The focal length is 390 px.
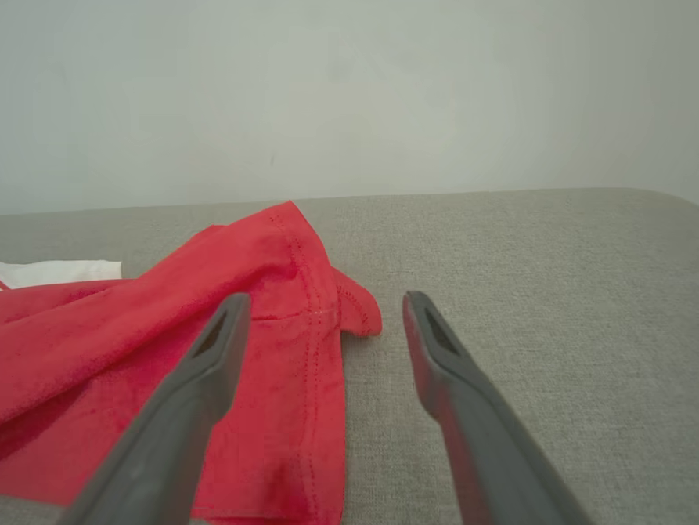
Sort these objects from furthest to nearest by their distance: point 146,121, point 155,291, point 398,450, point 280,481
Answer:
point 146,121, point 155,291, point 398,450, point 280,481

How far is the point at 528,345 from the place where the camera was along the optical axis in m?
0.210

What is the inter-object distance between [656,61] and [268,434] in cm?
59.0

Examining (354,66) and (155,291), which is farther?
(354,66)

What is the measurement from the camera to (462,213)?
354mm

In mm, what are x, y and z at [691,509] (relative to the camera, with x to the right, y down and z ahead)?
(134, 96, 136)

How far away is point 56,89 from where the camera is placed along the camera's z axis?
1.717 ft

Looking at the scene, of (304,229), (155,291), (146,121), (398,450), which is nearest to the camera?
(398,450)

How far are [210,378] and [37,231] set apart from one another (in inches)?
16.38

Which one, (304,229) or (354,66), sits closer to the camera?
(304,229)

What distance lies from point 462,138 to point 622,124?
20.0 centimetres

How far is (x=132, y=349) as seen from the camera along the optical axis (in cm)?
16.9

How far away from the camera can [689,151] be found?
50.6 cm

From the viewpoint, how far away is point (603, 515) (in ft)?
0.449

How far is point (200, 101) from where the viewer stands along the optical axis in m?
0.522

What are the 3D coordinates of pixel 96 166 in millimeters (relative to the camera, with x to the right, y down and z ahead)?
(-381, -145, 576)

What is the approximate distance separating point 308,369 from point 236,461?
0.049 metres

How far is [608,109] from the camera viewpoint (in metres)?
0.492

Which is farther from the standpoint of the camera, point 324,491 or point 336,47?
point 336,47

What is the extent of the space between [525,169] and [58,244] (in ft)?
1.829

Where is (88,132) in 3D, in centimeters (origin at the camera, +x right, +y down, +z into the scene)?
(-37.6, -18.8, 55.1)

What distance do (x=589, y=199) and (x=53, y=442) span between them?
0.441m

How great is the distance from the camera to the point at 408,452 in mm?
162
